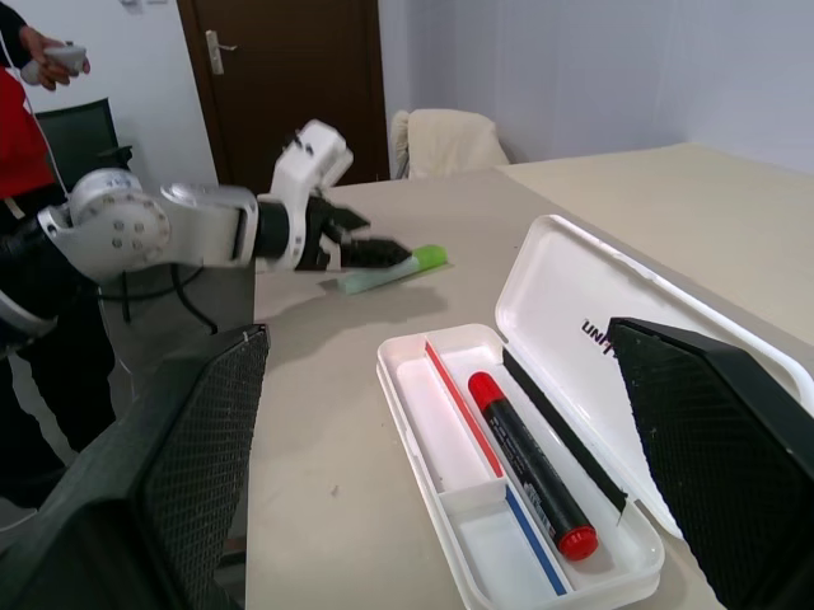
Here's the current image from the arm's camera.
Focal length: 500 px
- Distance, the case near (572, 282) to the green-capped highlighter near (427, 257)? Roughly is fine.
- roughly 8 in
